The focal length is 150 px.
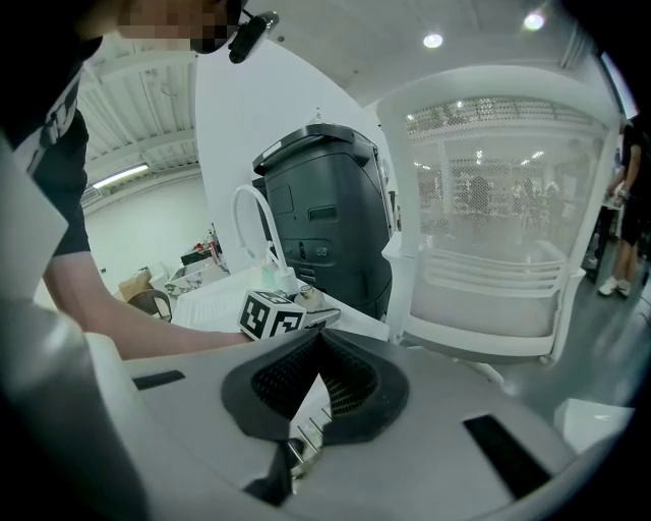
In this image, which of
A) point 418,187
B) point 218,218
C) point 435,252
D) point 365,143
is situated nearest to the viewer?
point 418,187

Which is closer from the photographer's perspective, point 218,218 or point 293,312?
point 293,312

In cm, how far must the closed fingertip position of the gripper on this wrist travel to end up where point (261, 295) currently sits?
14.7

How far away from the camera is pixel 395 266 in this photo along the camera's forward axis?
0.369 m

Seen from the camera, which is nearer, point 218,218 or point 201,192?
point 218,218

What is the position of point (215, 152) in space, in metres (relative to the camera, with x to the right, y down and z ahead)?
(-0.533, -0.501, 0.571)

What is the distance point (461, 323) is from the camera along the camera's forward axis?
0.838 ft

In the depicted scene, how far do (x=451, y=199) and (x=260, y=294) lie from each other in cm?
35.8

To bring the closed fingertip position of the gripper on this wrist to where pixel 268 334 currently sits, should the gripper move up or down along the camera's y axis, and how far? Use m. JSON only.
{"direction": "down", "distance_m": 0.061}

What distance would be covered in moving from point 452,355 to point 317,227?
59.0 centimetres

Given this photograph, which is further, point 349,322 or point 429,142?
point 349,322

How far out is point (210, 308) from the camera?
477 millimetres

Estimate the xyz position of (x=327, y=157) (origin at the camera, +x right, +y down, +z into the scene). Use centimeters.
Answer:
(0.9, -35.5, 50.4)

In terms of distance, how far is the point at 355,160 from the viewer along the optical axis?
52.1cm

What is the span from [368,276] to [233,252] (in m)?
0.664

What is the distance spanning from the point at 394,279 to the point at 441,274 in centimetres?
11.7

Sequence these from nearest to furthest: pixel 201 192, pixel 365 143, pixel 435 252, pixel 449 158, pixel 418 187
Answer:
pixel 449 158 < pixel 418 187 < pixel 435 252 < pixel 365 143 < pixel 201 192

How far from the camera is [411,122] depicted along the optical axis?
0.169m

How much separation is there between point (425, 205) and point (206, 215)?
4283 millimetres

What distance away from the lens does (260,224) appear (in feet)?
2.580

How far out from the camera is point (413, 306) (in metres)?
0.330

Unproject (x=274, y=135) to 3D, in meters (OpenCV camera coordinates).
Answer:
(-0.601, -1.417, 1.512)

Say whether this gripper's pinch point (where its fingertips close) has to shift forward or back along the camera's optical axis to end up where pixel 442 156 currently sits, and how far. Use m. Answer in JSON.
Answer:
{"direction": "forward", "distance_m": 0.074}

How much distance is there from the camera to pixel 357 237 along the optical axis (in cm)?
58.9

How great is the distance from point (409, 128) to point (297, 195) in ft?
1.667

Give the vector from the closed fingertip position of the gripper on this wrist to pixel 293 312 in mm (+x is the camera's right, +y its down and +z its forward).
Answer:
(-41, 36, 117)

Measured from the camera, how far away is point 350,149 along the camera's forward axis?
50.1 centimetres
